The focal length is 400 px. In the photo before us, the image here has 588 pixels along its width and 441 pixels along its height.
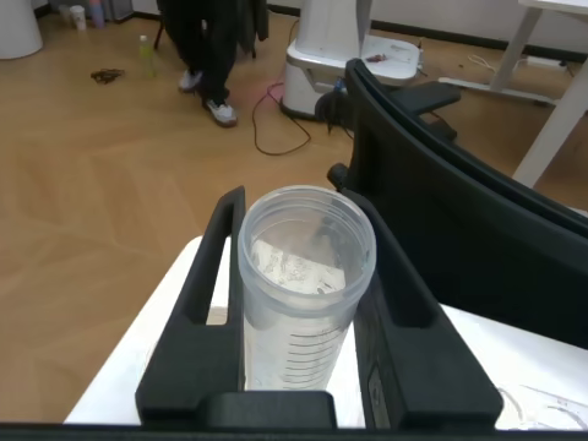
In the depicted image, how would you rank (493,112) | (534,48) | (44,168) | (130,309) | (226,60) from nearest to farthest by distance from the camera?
(130,309) → (44,168) → (226,60) → (493,112) → (534,48)

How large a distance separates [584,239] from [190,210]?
48.54 inches

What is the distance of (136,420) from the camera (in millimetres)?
267

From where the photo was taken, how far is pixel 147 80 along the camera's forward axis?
2028 millimetres

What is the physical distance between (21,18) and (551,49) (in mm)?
3219

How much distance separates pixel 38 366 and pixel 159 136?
1057 millimetres

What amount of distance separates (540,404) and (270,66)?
2215 millimetres

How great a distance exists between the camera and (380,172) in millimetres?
561

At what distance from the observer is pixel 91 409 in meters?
0.27

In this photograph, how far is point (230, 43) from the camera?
1.63m

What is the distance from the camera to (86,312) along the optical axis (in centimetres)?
107.3

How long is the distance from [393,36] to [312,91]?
137.7 centimetres

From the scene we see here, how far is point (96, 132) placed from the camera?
1678 mm

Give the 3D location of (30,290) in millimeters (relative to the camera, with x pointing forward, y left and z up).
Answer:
(1100, 783, -210)

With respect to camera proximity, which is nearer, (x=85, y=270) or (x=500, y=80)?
(x=85, y=270)

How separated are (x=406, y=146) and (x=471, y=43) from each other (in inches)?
112.03

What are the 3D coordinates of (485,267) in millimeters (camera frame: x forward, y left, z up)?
(465, -214, -53)

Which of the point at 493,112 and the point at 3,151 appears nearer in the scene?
the point at 3,151

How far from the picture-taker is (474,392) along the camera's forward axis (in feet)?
0.26

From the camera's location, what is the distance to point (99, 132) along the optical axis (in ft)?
5.51

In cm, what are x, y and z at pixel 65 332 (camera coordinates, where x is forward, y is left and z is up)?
(102.4, 62.5, -30.7)

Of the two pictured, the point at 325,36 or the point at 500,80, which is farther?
the point at 500,80

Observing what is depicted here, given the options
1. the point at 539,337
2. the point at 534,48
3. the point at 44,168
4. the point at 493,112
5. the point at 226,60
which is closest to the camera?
the point at 539,337
